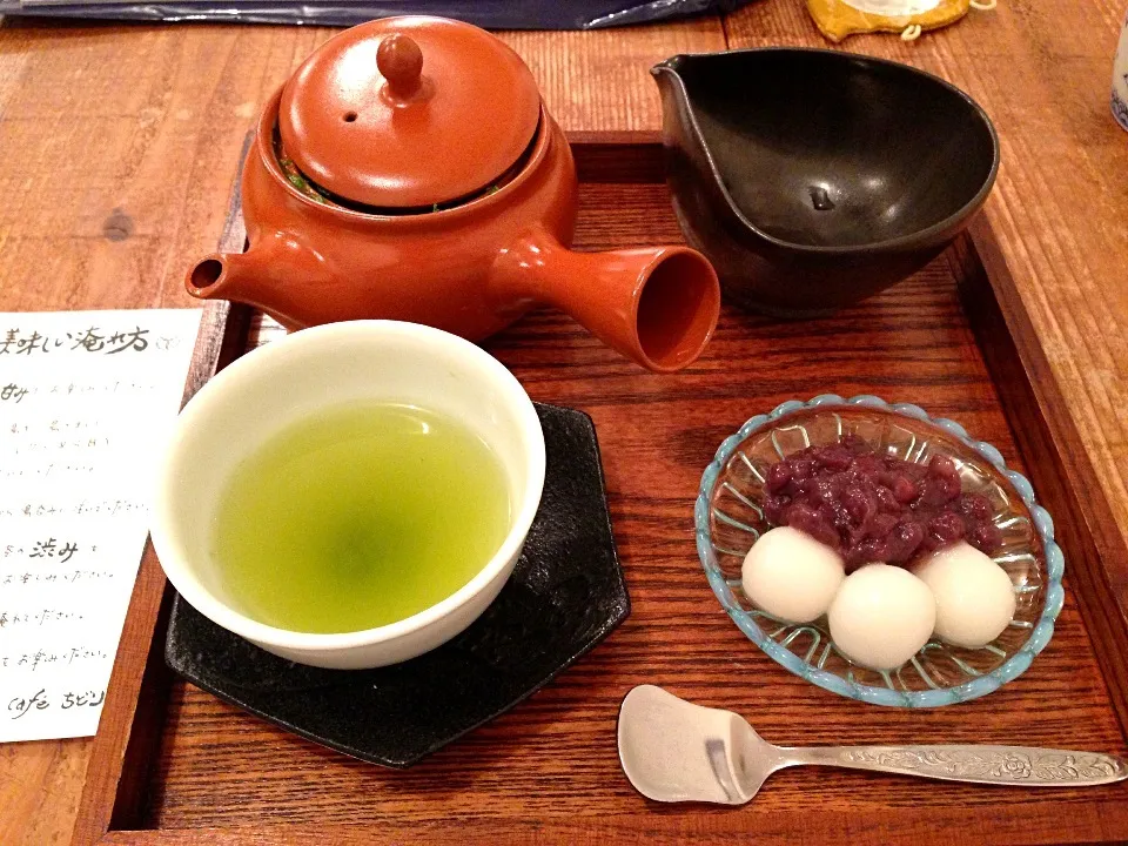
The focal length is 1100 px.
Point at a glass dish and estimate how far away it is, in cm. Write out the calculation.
Pixel: (913, 444)
Edge pixels: (709, 465), (1051, 635)
Span in the image = √((1051 − 709)² + (635 − 465)²) = 382 px
Real span ≈ 11.1 cm
Distance from the camera = focal length × real span / span in the image = 1100 × 11.1 / 382 = 32.0 cm
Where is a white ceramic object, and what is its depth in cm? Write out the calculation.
Pixel: (303, 395)
Edge pixels: (152, 532), (525, 398)
Span in the image = √((525 − 152)² + (532 − 398)²) = 396 px
Real span ≈ 10.5 cm
Distance from the camera = focal length × real span / span in the image = 1100 × 10.5 / 396 = 29.2 cm
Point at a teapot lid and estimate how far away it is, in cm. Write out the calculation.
Pixel: (408, 112)
Edge pixels: (279, 123), (539, 100)
Span in the image = √((539 − 279)² + (123 − 100)²) = 261 px
Real span ≈ 7.4 cm
Distance from the camera = focal length × real span / span in the image = 1100 × 7.4 / 261 = 31.2 cm
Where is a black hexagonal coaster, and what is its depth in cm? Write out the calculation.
Pixel: (464, 665)
Edge pixels: (263, 718), (612, 549)
Span in the image = √((612 − 263)² + (718 − 549)²) = 388 px
Real span ≈ 10.0 cm
Distance from the camera = focal length × real span / span in the image = 1100 × 10.0 / 388 = 28.4 cm
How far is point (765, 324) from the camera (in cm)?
37.7
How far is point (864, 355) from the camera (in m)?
0.371
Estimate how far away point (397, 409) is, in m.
0.321
